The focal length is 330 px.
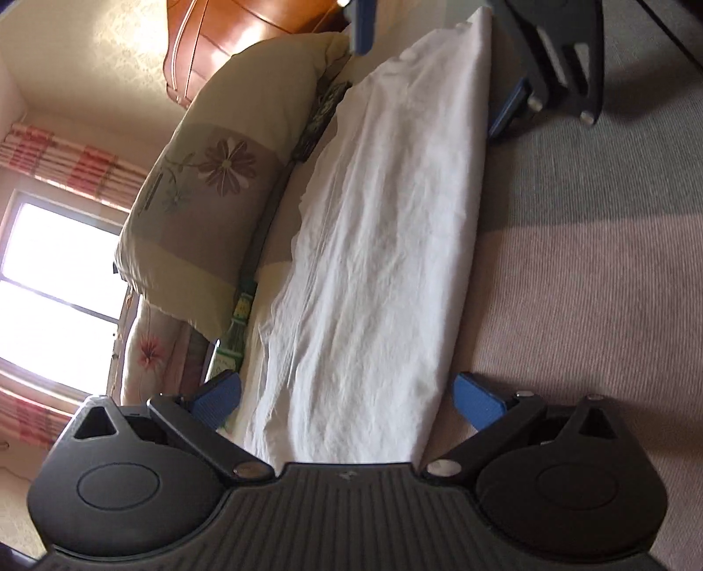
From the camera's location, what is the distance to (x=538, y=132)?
14.1 centimetres

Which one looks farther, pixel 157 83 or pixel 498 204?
pixel 157 83

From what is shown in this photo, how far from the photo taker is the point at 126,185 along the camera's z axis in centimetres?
189.3

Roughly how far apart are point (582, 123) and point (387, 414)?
19.6 cm

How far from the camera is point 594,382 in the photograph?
0.306 feet

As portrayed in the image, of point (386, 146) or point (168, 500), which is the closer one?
point (168, 500)

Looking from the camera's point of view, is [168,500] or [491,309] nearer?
[168,500]

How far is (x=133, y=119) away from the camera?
170.2 cm

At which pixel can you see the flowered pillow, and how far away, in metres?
[206,176], 0.500 metres

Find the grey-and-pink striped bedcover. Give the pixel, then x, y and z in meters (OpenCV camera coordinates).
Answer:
(593, 272), at (0.099, -0.009, 0.105)

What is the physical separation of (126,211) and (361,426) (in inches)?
98.11

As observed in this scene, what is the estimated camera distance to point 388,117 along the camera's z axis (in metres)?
0.280

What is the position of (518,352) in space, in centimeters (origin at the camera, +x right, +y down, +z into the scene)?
(7.4, 2.4, 12.7)

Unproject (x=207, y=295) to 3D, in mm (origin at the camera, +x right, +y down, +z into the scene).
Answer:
(-235, -1, 515)

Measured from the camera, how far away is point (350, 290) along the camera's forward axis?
0.831ft

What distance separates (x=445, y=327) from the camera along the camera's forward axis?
16.7 cm

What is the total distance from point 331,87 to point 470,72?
0.428 meters

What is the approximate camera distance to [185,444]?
0.069m

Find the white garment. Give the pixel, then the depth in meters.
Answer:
[373,246], 0.243 meters

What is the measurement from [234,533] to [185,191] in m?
0.574
